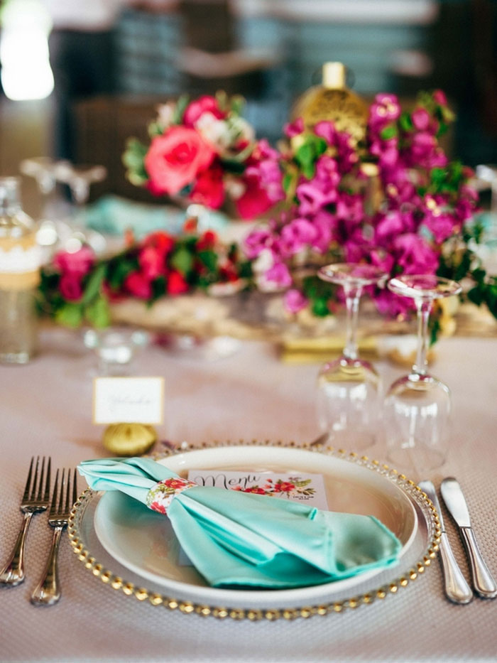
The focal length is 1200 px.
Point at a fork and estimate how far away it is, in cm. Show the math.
Location: (58, 525)
Edges: (44, 605), (68, 470)
Size in pixels = √((68 - 44)² + (605 - 470)²) = 137 px
Real size ≈ 12.1 cm
Distance = focal length · real size / size in pixels = 1200 · 12.1 / 137 = 106.0 cm
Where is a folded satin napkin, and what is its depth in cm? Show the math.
Location: (251, 529)
Edges: (78, 469), (393, 563)
Size in pixels = √((393 - 78)² + (563 - 469)²) = 329 px
Real size ≈ 28.1 cm
Distance = focal length · real size / size in pixels = 1200 · 28.1 / 329 = 102.5 cm
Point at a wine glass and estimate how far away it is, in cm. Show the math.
Location: (419, 388)
Edges: (416, 472), (424, 274)
Size in pixels = √((424 - 416)² + (472 - 274)²) = 198 px
Real size ≈ 20.8 cm
Distance = focal length · real size / size in pixels = 1200 · 20.8 / 198 = 126.1 cm
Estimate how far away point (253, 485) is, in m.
1.17
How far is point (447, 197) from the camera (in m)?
1.44
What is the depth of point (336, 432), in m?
1.37
